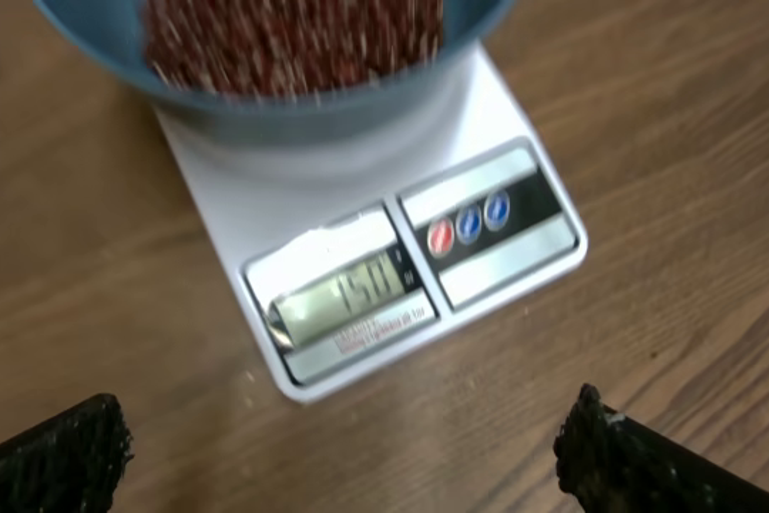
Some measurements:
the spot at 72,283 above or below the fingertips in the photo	above
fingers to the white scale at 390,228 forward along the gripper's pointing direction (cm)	11.5
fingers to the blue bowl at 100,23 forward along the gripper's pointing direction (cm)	11.5
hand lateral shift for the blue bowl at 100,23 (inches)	left 3.6
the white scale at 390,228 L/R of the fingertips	right
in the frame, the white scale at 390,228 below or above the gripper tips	above
